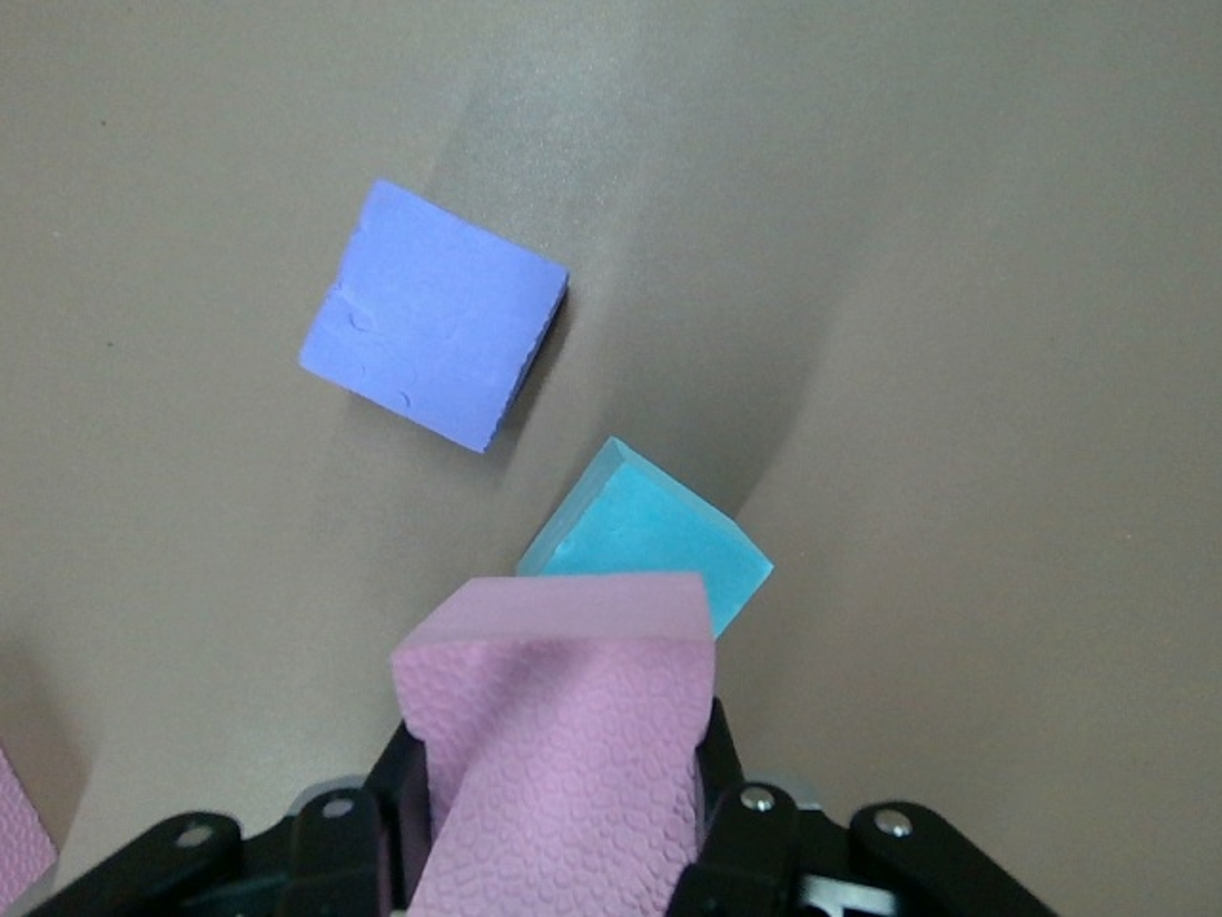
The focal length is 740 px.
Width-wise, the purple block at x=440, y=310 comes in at 59 mm.
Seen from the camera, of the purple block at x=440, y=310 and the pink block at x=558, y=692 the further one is the purple block.
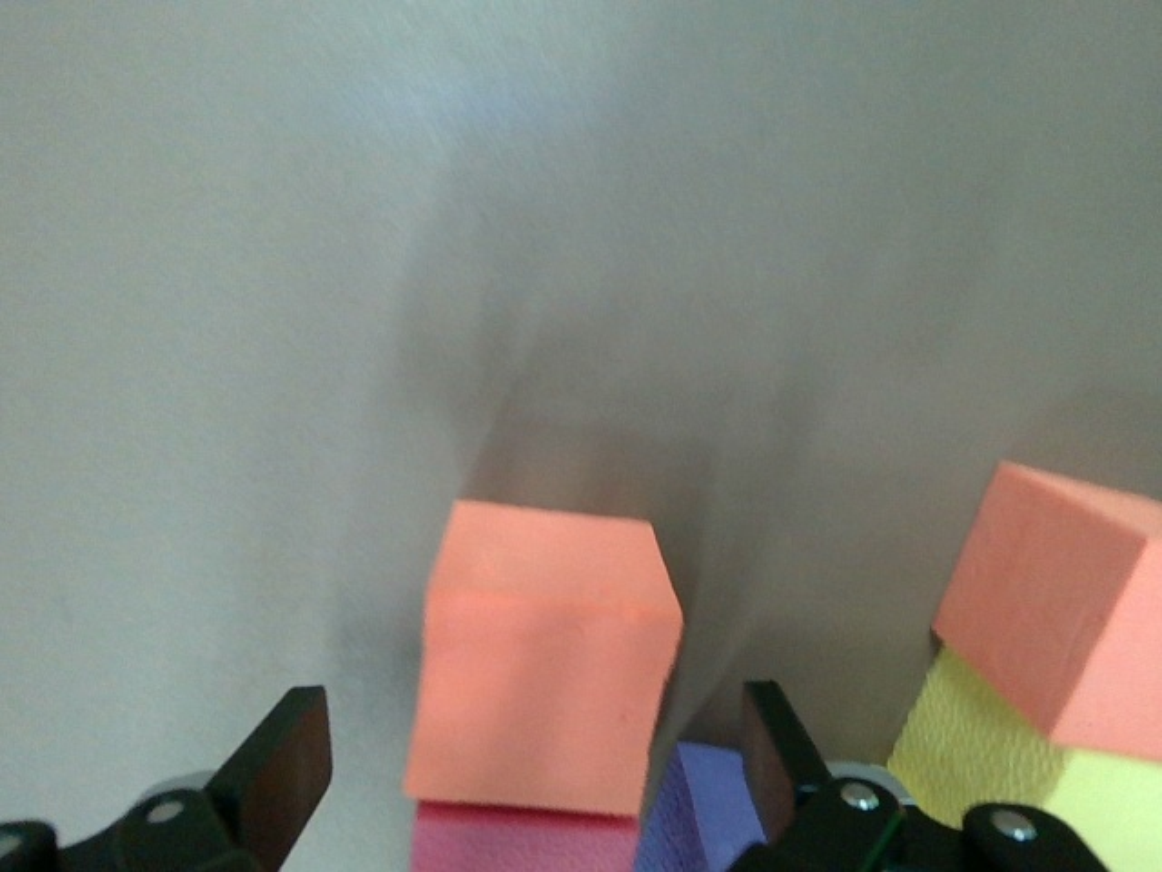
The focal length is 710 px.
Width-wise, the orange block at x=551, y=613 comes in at 57 mm.
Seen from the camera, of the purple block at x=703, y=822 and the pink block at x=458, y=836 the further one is the purple block.
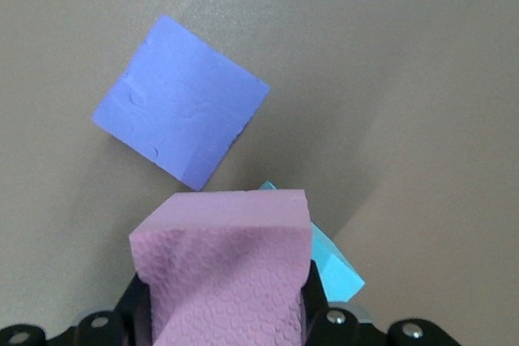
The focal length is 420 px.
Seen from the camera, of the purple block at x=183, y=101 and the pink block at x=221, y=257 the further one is the purple block.
